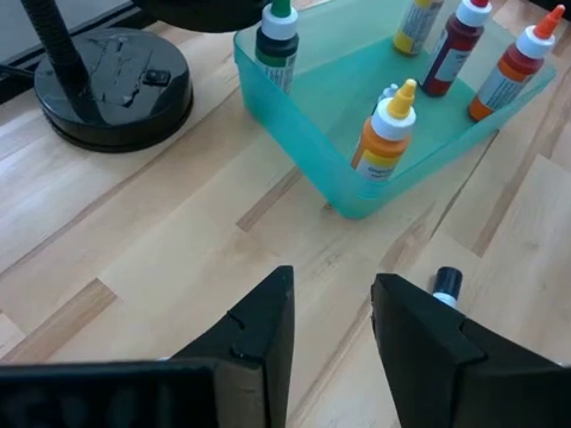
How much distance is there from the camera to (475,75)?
0.411m

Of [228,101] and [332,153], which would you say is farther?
[228,101]

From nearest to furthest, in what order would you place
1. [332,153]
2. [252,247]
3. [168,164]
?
[332,153] < [252,247] < [168,164]

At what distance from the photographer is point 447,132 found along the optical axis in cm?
38.2

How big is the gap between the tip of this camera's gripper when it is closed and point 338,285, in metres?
0.187

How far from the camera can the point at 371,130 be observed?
0.852ft

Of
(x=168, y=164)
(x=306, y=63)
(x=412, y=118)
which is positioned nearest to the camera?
(x=412, y=118)

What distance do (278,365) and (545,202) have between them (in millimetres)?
380

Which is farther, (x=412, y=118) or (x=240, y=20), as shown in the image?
(x=240, y=20)

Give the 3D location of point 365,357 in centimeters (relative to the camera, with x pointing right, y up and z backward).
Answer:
(5.6, -10.0, -26.6)

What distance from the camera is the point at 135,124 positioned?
315 mm

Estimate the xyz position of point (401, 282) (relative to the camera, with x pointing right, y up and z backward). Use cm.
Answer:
(2.9, -1.7, -9.5)

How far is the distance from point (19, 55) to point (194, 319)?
28.6cm

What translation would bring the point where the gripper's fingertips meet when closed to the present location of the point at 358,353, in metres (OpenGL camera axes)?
(0.036, -0.078, -0.158)

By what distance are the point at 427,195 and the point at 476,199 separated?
0.047 m

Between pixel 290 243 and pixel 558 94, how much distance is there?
1.247 ft

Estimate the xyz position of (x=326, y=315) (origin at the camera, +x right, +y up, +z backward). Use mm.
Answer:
(30, -74, -278)

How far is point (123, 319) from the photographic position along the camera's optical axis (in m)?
0.264

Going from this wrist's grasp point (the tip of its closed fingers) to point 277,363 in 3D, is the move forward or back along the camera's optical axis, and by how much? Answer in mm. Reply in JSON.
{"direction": "back", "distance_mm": 43}

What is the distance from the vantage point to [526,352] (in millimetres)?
62

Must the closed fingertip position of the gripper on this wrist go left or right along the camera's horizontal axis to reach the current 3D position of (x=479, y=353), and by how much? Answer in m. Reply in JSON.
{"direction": "right", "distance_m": 0.016}

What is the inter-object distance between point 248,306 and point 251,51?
0.292 metres

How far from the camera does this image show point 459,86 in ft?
1.368

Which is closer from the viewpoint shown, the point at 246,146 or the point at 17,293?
the point at 17,293

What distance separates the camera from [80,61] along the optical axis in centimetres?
32.6

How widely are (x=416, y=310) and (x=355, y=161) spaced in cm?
22.5

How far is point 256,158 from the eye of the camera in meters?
0.342
